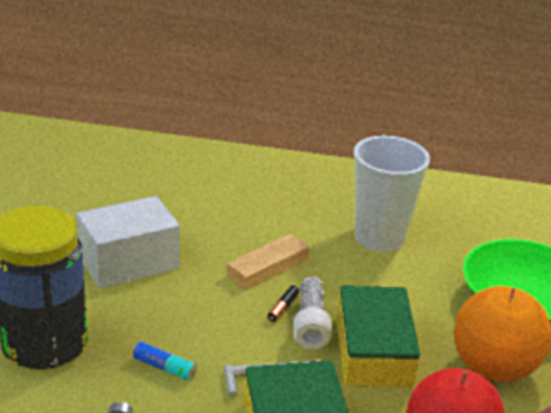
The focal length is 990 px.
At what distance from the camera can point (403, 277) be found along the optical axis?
894mm

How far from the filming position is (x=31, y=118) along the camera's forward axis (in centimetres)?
109.9

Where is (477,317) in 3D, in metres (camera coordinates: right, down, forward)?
(0.155, 0.085, 0.754)

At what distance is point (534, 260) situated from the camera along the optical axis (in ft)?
2.96

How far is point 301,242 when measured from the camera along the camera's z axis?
0.91 meters

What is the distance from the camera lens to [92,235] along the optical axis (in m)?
0.84

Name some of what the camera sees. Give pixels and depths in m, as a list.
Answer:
- sponge [377, 336]: 0.767 m

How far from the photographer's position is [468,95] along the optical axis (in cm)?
280.4

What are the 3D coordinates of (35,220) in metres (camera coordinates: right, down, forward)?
(-0.173, 0.010, 0.735)

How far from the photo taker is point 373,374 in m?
0.76

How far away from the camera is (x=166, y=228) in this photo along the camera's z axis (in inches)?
33.69
